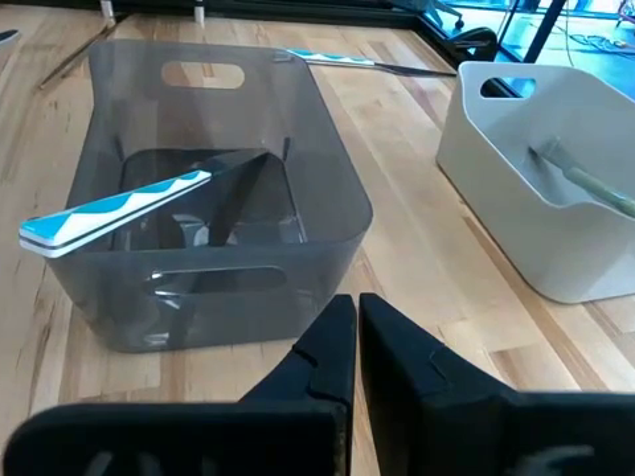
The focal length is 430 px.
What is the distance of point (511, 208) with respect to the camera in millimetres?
294

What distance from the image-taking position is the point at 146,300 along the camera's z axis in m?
0.179

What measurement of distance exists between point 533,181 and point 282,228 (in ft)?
0.785

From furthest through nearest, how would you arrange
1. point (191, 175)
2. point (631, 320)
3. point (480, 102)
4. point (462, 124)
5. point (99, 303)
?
point (480, 102), point (462, 124), point (631, 320), point (191, 175), point (99, 303)

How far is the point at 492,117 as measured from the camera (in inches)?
15.23

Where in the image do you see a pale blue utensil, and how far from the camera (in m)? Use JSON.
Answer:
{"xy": [118, 213], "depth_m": 0.170}

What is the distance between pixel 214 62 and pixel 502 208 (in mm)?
228

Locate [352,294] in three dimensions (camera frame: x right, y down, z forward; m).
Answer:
(0.022, 0.035, 0.264)

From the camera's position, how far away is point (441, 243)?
0.308 meters

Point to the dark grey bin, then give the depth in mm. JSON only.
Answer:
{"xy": [242, 113], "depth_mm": 331}

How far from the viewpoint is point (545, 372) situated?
0.244 meters

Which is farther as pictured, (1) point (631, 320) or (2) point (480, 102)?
(2) point (480, 102)

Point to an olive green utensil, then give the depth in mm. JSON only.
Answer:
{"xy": [590, 181], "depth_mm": 273}

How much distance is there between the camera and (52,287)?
0.234m

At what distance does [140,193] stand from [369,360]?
142 mm

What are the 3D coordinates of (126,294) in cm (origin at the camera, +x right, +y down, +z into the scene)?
(-7.7, 2.3, 17.2)

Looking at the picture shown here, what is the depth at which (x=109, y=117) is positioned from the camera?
0.290m

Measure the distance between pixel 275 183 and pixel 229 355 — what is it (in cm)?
14.8

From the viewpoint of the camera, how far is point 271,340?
0.233m

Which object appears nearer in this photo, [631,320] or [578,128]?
[631,320]
